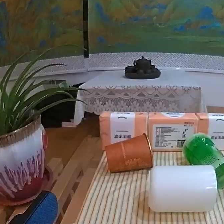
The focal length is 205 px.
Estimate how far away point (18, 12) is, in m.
1.51
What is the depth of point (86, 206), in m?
0.32
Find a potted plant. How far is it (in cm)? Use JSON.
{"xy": [8, 155], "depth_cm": 27.1}
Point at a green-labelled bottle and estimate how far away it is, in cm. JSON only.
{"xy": [208, 156], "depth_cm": 35.5}
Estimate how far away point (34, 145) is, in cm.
31.2
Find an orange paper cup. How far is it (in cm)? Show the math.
Pixel: (130, 153)
Edges: (106, 157), (151, 150)
Size in the image = sqrt((151 - 106)**2 + (157 - 150)**2) = 46 px
Physical size ~ 8.5 cm
Distance from the camera = focal length * physical size / size in the image = 205 * 8.5 / 46 = 37.9 cm
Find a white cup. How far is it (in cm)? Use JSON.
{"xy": [183, 188], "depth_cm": 27.3}
